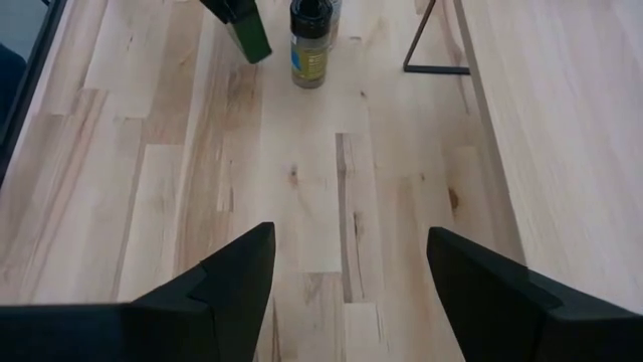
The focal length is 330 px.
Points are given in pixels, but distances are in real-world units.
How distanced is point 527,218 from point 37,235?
44.6 centimetres

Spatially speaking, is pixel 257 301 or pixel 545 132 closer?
pixel 257 301

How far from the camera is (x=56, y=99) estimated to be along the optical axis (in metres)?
0.39

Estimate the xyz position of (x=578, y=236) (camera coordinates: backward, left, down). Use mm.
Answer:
(-218, -172, 36)

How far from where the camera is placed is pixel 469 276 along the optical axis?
0.267 feet

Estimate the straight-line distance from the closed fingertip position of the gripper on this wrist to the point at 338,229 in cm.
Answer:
24.9

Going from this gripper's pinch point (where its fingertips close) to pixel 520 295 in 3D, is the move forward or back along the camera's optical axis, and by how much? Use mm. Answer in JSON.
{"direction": "back", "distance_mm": 45}

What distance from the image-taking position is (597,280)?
20.8 centimetres

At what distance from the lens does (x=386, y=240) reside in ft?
1.17

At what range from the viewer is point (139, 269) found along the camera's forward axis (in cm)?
32.6

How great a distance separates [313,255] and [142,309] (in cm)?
31.1

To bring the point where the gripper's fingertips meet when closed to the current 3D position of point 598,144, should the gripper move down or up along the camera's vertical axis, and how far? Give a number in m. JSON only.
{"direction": "up", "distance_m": 0.048}

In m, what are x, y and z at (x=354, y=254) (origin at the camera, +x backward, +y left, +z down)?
(-0.347, -0.034, 0.077)

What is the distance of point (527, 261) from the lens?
20.9 centimetres

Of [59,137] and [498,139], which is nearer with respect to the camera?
[498,139]

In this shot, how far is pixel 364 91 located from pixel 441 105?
0.10 meters

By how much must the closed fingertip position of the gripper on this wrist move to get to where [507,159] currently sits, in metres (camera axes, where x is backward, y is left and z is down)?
(-0.127, -0.124, -0.036)

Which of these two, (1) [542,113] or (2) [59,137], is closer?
(1) [542,113]

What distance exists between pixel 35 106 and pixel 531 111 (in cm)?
52.2

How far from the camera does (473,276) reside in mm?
80

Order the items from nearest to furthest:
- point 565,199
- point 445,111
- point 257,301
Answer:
point 257,301 → point 565,199 → point 445,111

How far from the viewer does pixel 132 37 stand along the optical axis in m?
0.43

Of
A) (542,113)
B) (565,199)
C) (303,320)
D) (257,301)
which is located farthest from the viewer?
(303,320)

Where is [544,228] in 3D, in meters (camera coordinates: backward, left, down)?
(-0.218, -0.150, 0.031)

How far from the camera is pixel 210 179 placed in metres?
0.37

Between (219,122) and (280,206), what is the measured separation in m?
0.13

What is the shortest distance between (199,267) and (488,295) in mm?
66
